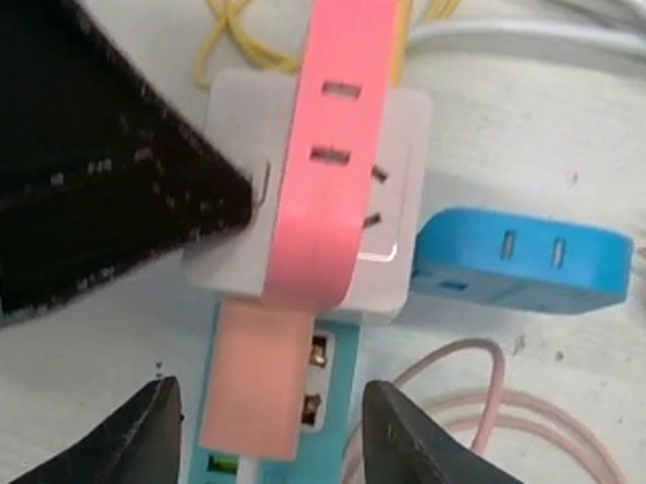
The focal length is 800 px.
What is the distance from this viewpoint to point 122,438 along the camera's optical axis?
0.357 feet

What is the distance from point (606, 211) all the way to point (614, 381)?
0.205ft

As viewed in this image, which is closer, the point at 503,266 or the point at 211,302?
the point at 503,266

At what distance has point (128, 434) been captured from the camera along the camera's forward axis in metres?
0.110

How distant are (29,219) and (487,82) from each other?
0.202 metres

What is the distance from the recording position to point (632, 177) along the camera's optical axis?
30.4cm

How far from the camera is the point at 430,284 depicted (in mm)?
239

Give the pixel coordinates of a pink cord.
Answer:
(493,397)

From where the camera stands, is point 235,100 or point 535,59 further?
point 535,59

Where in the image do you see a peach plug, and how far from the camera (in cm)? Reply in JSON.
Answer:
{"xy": [266, 377], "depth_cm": 21.3}

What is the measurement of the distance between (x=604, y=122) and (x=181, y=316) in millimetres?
173

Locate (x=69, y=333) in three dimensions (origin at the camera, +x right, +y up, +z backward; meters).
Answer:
(-0.093, -0.034, -0.288)

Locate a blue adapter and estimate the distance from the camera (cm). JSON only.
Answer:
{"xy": [515, 264], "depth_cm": 20.5}

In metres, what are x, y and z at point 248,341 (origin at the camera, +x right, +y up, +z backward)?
(-0.020, -0.027, -0.214)

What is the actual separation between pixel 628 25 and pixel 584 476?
0.166m

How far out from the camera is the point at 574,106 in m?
0.307

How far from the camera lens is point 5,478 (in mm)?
279

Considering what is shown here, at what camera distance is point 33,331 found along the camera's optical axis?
0.287 m

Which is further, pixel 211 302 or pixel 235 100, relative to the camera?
pixel 211 302

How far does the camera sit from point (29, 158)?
153 mm
